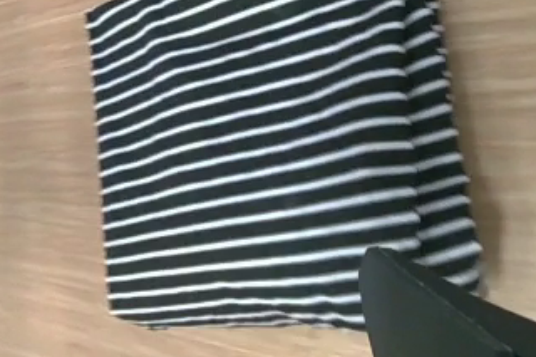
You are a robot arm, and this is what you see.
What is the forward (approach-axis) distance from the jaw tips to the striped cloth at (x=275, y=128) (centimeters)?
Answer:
11.6
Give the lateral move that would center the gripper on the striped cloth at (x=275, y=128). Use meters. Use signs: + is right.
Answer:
0.043
